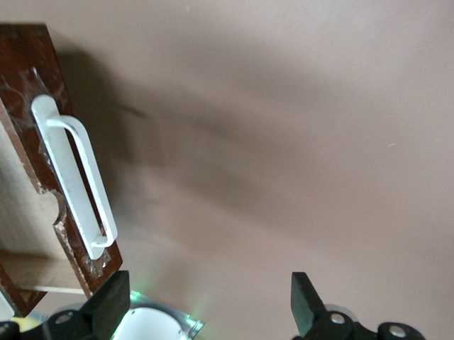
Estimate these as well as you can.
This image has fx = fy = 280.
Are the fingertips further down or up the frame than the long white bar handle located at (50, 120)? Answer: Down.
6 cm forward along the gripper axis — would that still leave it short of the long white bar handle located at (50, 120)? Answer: Yes.
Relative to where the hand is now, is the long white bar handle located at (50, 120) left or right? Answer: Left.
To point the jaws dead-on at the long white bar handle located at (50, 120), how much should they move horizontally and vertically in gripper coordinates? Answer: 16.6 cm to the left, 8.6 cm up.
